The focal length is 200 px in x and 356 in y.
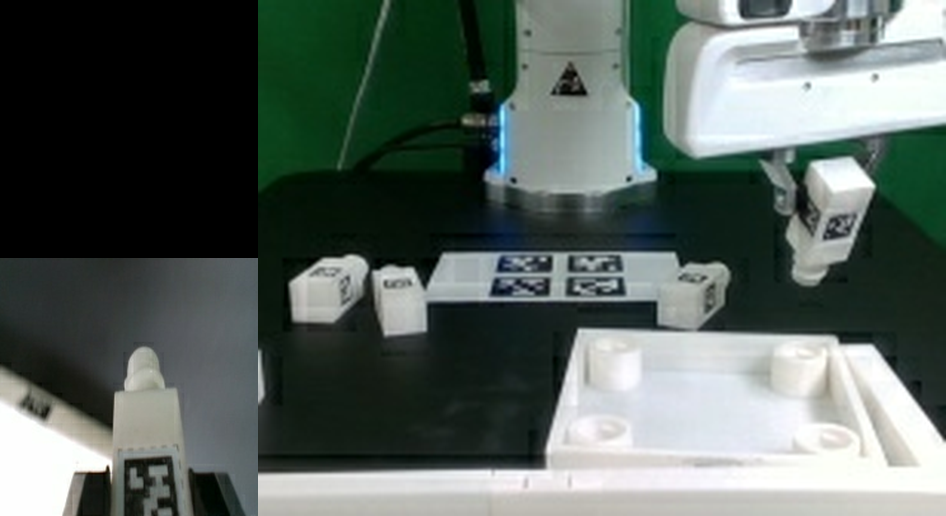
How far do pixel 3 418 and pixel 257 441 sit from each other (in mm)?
243

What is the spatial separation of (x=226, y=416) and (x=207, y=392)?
0.025 metres

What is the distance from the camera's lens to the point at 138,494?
0.249ft

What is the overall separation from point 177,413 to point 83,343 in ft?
0.368

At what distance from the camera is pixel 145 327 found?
17.7 centimetres

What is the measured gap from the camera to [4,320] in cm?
17.1

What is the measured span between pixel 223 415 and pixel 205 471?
0.121 ft

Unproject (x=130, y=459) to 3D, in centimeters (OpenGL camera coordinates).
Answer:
(0.1, -1.6, -8.1)

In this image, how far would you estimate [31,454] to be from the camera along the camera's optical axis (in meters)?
0.193

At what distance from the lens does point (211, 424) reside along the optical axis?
19.5cm

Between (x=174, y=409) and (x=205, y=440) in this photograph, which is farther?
(x=205, y=440)

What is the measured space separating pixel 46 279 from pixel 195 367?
136 mm

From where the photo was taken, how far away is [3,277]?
0.542 feet

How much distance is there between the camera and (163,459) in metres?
0.080

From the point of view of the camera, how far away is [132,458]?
8.1 centimetres

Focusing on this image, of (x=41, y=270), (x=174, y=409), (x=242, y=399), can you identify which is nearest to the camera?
(x=174, y=409)

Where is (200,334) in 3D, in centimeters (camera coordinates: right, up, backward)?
(6.5, 2.7, -18.0)

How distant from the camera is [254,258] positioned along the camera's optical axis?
16.9 cm

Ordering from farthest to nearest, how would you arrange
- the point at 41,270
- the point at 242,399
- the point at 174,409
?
the point at 242,399, the point at 41,270, the point at 174,409

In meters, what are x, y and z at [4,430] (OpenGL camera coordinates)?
(-0.113, -0.022, -0.187)

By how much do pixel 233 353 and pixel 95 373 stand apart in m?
0.127

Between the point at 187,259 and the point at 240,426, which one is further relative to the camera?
the point at 240,426
